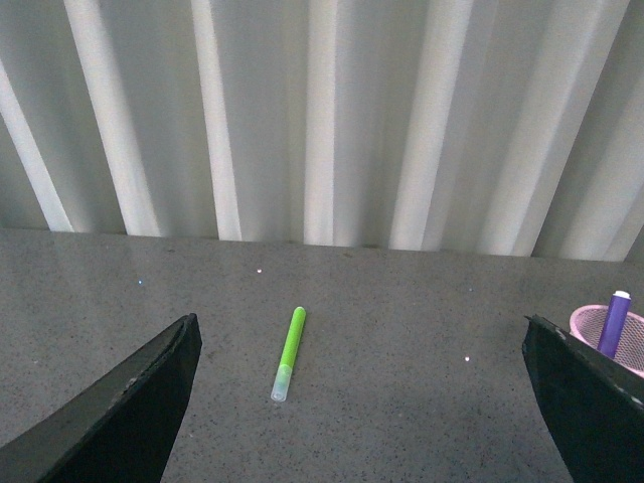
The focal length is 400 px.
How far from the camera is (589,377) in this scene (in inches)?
3.06

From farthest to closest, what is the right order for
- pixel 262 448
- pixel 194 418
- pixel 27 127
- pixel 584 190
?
pixel 584 190 > pixel 27 127 > pixel 194 418 > pixel 262 448

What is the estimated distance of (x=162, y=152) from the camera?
631 millimetres

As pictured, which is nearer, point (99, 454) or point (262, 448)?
point (99, 454)

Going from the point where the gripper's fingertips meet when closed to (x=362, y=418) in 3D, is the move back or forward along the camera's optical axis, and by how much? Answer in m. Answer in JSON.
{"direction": "forward", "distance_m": 0.298}

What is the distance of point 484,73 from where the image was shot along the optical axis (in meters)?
0.540

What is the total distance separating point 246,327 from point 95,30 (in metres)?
0.419

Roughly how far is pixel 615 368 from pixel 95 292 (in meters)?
0.603

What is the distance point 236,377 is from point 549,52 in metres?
0.559

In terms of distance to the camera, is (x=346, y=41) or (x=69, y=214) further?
(x=69, y=214)

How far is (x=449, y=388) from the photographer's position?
17.12 inches

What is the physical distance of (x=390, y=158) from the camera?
0.630m

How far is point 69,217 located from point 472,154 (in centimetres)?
66.3

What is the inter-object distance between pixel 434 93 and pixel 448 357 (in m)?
0.339

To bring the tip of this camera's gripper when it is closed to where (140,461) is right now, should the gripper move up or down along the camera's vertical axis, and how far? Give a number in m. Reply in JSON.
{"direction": "down", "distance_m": 0.019}

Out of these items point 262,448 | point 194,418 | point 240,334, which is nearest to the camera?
point 262,448

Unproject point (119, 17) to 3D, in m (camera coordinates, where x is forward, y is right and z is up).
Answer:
(0.507, -0.258, 0.293)

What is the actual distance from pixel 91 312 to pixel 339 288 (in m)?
0.332

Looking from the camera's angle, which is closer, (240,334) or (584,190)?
(240,334)

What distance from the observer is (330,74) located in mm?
520

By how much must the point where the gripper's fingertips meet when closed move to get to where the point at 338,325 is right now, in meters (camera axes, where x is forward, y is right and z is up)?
(0.411, 0.012, -0.078)

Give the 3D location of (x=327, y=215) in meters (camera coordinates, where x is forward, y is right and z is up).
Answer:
(0.643, 0.009, 0.050)

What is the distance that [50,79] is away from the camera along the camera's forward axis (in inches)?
22.62

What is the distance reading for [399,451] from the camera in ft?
1.216

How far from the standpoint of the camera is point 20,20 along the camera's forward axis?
1.709ft

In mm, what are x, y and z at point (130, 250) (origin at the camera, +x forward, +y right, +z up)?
(645, -309, -4)

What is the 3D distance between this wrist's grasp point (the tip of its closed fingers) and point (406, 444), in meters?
0.328
